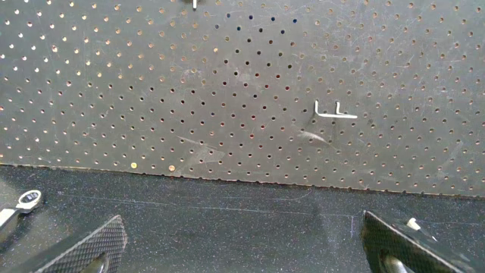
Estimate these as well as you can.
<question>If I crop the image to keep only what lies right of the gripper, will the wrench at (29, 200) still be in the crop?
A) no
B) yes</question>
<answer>A) no</answer>
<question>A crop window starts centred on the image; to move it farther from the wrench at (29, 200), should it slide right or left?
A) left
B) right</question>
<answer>B) right</answer>
